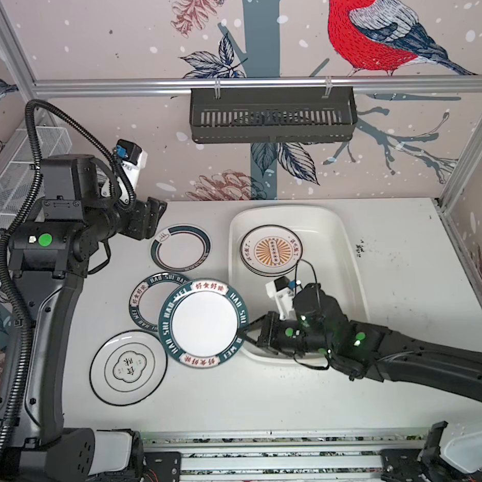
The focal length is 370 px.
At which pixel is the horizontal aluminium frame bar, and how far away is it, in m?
(108, 88), 0.901 m
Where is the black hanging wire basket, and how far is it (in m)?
(220, 115), 0.958 m
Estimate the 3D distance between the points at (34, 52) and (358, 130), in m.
0.868
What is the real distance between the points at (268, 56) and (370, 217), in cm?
58.9
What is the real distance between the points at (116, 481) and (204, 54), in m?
0.940
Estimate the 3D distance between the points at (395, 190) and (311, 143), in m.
0.346
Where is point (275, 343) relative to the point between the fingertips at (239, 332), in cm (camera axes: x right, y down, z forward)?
6.8, 0.0, -8.0
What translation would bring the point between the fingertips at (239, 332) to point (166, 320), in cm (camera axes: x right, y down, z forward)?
-14.6, -2.2, 0.3
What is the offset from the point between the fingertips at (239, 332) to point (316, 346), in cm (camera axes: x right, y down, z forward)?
13.5, -0.4, -11.1
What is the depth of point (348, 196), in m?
1.255
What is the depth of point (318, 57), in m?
0.930
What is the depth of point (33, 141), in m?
0.461
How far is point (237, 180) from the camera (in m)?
1.221
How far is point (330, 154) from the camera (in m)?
1.151
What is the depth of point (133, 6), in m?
0.837
